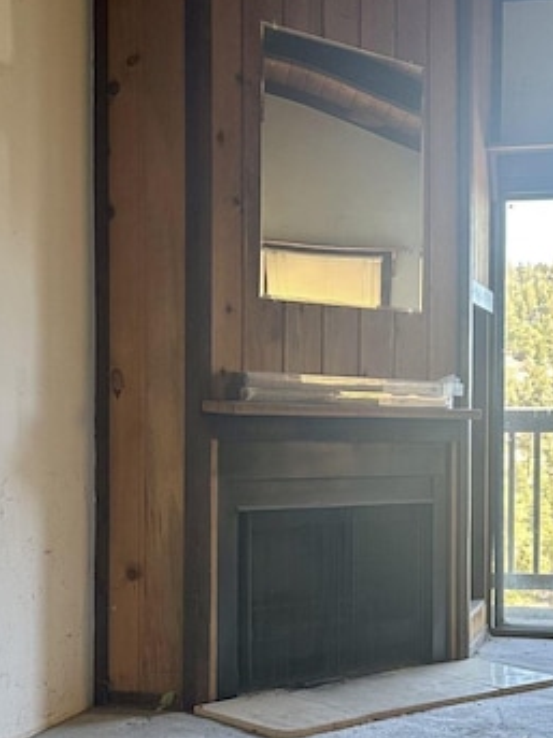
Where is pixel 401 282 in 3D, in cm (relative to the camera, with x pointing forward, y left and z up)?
(379, -43, 29)

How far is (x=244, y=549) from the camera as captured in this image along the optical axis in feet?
10.9

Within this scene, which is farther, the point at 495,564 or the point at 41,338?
the point at 495,564

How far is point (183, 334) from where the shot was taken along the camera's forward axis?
130 inches

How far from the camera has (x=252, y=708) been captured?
313cm

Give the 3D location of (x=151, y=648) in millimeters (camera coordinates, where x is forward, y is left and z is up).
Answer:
(3294, 361, -827)

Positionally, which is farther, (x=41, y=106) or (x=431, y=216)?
(x=431, y=216)

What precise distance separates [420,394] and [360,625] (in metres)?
0.79

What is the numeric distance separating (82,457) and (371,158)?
1371mm

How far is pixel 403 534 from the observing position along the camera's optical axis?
371 centimetres

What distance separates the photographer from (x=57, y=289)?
320 cm

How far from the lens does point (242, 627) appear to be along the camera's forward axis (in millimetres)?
3317

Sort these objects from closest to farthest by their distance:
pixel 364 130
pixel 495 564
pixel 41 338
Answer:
1. pixel 41 338
2. pixel 364 130
3. pixel 495 564

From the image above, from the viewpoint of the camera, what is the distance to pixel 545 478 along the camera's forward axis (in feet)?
14.8

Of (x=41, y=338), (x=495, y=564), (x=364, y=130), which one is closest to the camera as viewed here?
(x=41, y=338)

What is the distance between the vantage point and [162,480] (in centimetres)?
329

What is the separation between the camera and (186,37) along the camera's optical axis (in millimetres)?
3333

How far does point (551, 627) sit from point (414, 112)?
2103mm

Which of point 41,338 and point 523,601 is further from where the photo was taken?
point 523,601

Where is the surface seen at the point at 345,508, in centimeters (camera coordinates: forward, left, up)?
(356, -23, -45)

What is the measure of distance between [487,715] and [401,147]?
188 cm

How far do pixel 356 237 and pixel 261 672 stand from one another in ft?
4.73

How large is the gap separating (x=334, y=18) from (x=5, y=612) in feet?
6.72
